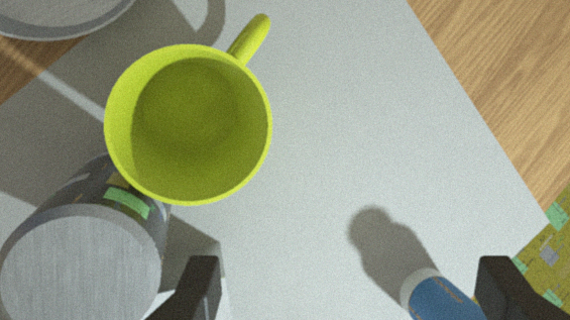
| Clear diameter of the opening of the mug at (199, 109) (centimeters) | 7.6 |
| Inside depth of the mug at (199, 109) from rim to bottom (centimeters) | 8.5 |
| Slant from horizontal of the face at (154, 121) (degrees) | 0 |
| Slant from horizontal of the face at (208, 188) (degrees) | 87 |
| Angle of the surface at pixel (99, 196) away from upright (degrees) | 0 |
